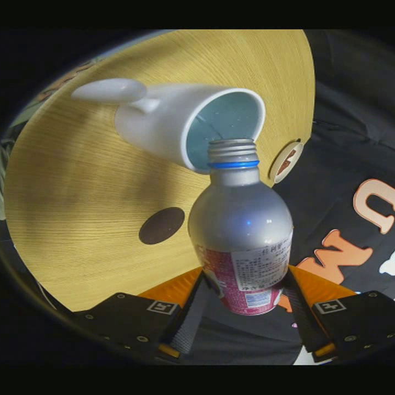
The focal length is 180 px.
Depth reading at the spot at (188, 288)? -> 0.106 m
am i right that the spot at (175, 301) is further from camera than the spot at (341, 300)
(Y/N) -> Y
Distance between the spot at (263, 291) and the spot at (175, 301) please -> 0.064 m
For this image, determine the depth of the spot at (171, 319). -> 0.064 m
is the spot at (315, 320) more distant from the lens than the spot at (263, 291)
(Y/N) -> N
